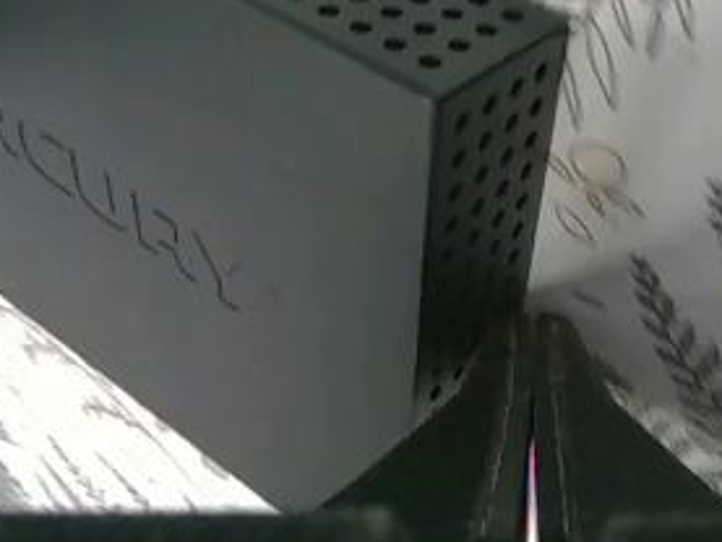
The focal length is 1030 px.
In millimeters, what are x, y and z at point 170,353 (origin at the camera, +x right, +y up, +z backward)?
(-31, -13, -179)

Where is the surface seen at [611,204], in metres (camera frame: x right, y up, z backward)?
(0.032, 0.009, -0.130)

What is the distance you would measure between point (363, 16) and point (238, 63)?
18 mm

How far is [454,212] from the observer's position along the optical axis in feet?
0.39

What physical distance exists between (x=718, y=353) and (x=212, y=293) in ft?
0.24

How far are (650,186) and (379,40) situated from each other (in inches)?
1.53

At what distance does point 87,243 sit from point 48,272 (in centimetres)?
2.1

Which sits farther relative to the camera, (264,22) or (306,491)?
(306,491)

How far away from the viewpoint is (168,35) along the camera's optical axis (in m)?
0.13

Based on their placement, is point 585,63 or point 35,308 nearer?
point 585,63

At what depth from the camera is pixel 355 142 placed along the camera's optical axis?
116 millimetres

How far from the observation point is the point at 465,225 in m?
0.12

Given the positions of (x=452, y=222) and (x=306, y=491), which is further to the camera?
(x=306, y=491)

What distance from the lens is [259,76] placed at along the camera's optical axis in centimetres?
12.3

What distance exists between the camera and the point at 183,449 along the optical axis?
0.886ft

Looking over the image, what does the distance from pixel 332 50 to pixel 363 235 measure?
2.4 cm

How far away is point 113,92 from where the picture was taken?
14.8 centimetres

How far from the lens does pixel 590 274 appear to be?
139 mm

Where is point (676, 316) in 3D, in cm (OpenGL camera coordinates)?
(4.2, -0.6, -13.2)

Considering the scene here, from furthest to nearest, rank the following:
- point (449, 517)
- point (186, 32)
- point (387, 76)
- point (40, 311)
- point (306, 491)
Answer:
point (40, 311)
point (306, 491)
point (186, 32)
point (387, 76)
point (449, 517)

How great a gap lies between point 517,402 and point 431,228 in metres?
0.02

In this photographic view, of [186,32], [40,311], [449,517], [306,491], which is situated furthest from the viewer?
[40,311]

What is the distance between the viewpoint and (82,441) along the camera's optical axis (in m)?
0.32
